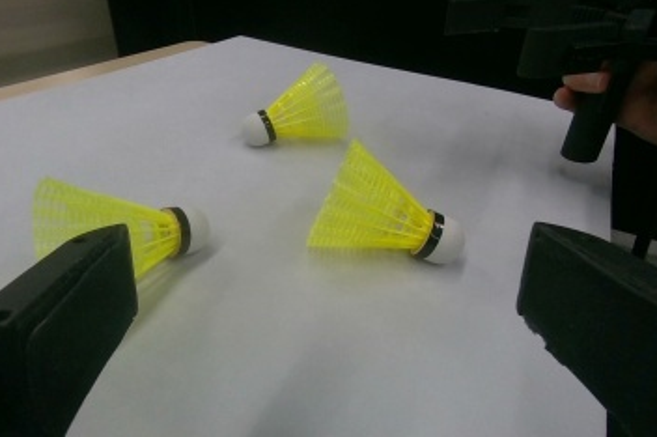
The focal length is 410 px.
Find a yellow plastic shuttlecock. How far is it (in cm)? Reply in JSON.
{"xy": [372, 217], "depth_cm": 21.7}
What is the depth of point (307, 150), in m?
0.334
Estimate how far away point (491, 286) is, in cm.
21.7
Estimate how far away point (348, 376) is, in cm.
17.0
